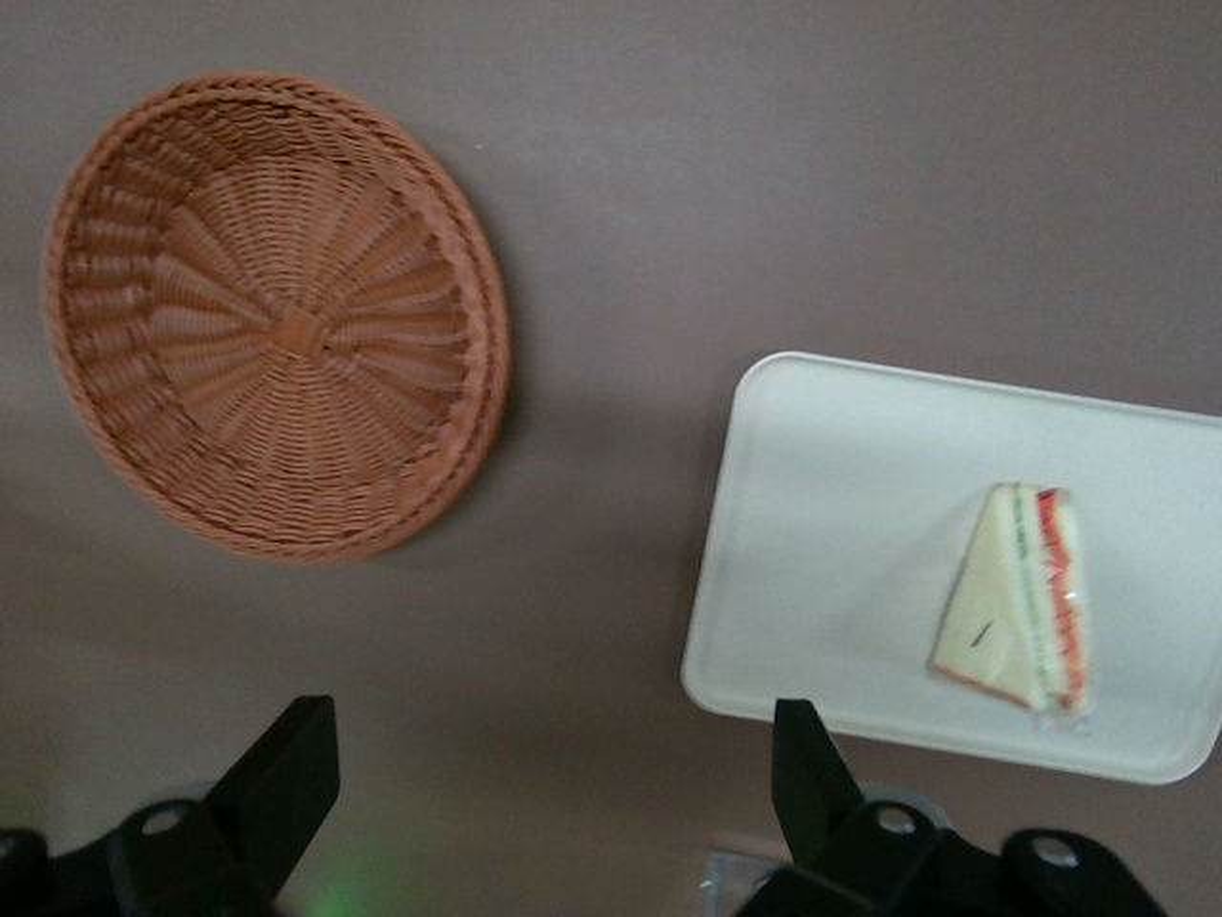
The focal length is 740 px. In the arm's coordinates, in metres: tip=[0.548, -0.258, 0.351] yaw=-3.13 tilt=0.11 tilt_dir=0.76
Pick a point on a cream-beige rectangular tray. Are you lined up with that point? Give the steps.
Cream-beige rectangular tray: pixel (860, 467)
Spot straight below the gripper: (637, 421)
Gap right in the picture ≈ 0.150 m
Gap up in the picture ≈ -0.031 m
Picture right, in the arm's axes = (cos(yaw), sin(yaw)) = (cos(-3.13), sin(-3.13)) = (-1.000, -0.012)
Picture up, in the arm's axes = (-sin(yaw), cos(yaw)) = (0.012, -1.000)
Move = gap right · picture right + gap up · picture up = 0.150 · (-1.000, -0.012) + (-0.031) · (0.012, -1.000) = (-0.150, 0.029) m
Goal = tip + move = (0.548, -0.258) + (-0.150, 0.029) = (0.398, -0.229) m
Length of the move = √((-0.150)² + 0.029²) = 0.153 m
Lined up (within 0.02 m)? 0.153 ≥ 0.02, so no
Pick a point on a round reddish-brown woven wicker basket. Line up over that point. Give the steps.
Round reddish-brown woven wicker basket: pixel (273, 297)
Spot straight below the gripper: (637, 421)
Gap right in the picture ≈ -0.236 m
Gap up in the picture ≈ 0.085 m
Picture right, in the arm's axes = (cos(yaw), sin(yaw)) = (cos(-3.13), sin(-3.13)) = (-1.000, -0.012)
Picture up, in the arm's axes = (-sin(yaw), cos(yaw)) = (0.012, -1.000)
Move = gap right · picture right + gap up · picture up = -0.236 · (-1.000, -0.012) + 0.085 · (0.012, -1.000) = (0.237, -0.082) m
Goal = tip + move = (0.548, -0.258) + (0.237, -0.082) = (0.785, -0.340) m
Length of the move = √(0.237² + (-0.082)²) = 0.251 m
Lined up before the move (within 0.02 m)? 0.251 ≥ 0.02, so no
